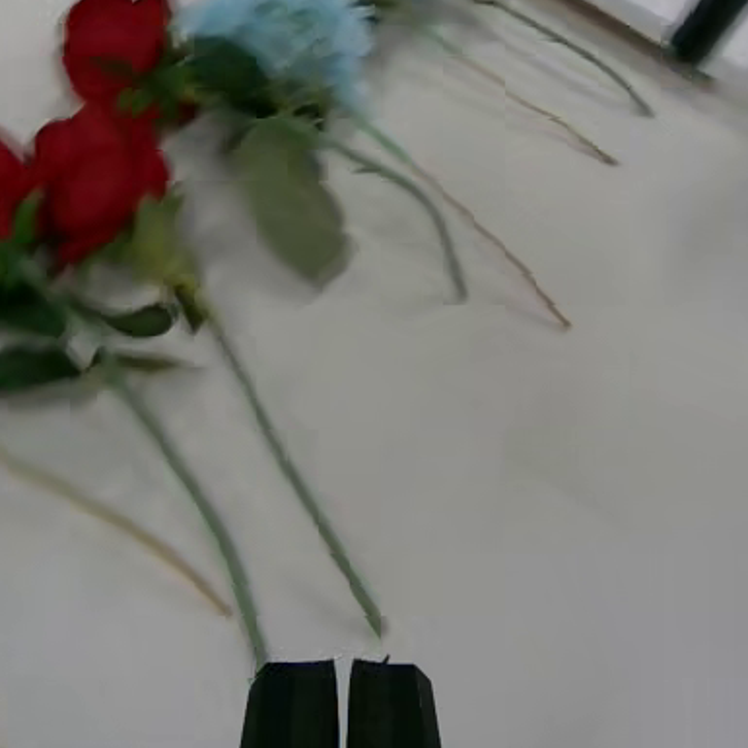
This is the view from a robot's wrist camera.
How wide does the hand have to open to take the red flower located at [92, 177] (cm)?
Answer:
6.3 cm
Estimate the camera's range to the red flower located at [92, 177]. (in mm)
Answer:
372 mm
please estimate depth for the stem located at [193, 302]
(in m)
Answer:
0.362 m
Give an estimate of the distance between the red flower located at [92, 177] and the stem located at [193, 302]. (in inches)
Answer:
3.2 in
